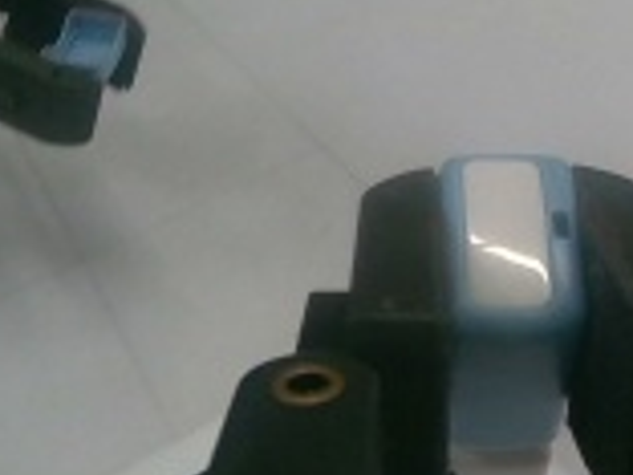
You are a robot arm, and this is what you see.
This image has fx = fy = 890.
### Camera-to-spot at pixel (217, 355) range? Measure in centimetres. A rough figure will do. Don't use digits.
Twenty-six centimetres

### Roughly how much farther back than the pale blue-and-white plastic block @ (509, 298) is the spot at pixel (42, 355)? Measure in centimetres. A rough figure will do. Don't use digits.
Twenty centimetres

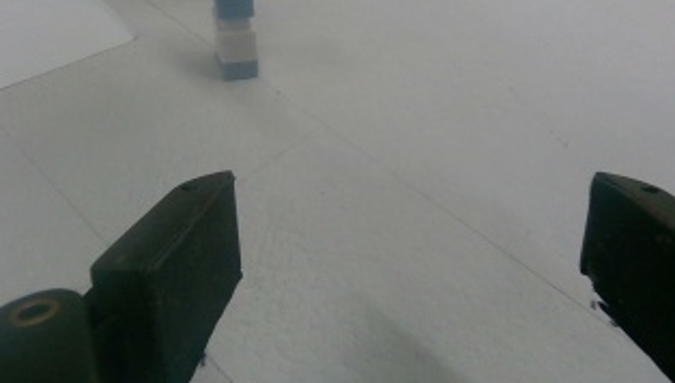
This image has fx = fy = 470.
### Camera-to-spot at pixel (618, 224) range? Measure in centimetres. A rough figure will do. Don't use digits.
Eight centimetres

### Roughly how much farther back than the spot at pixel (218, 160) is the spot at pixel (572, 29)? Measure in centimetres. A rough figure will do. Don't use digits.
Eight centimetres

